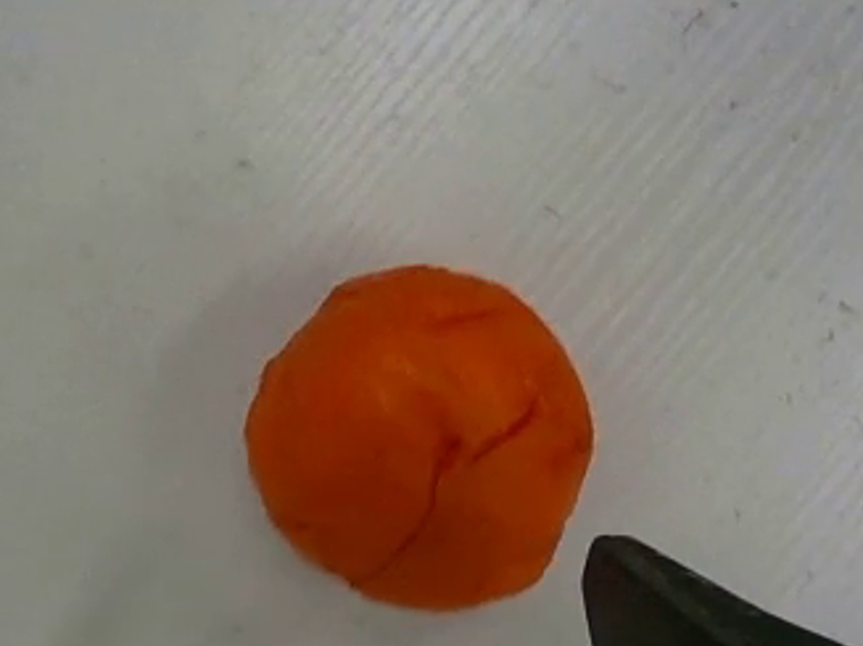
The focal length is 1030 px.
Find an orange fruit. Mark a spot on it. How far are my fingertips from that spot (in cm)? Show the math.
Where the fingertips would meet: pixel (279, 561), depth: about 14.9 cm
Orange fruit: pixel (418, 431), depth: about 17.6 cm
Ahead = object depth - fingertip depth = 17.6 - 14.9 = 2.7 cm
Right of the fingertips: about 2.3 cm
Down from the fingertips: about -1.9 cm
Distance = sqrt(ahead^2 + right^2 + down^2) = sqrt(2.7^2 + 2.3^2 + (-1.9)^2) = 4.0 cm
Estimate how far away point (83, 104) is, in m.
0.233
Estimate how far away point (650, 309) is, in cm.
23.2
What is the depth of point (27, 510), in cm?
24.9
